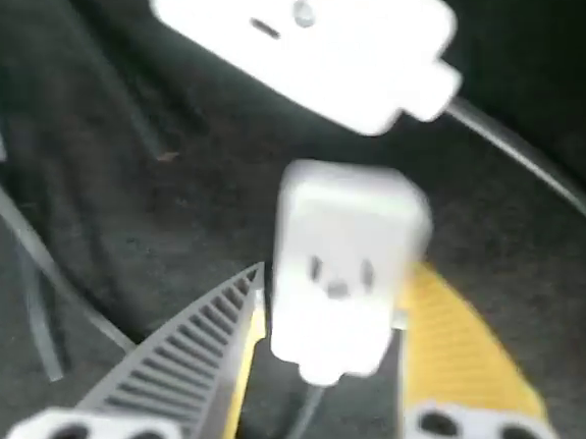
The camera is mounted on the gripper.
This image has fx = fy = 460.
3D distance between the spot at (460,205) and the socket located at (345,235) - 39 millimetres.
deeper of the spot at (460,205) and the spot at (397,94) - The spot at (460,205).
Euclidean distance the spot at (397,94) to the spot at (54,204) - 125 millimetres.
nearest to cam (the socket located at (345,235)|the spot at (163,432)) - The spot at (163,432).
the spot at (54,204) depth from viewpoint - 163 millimetres.
the spot at (169,149) z distance from camera - 137 millimetres.
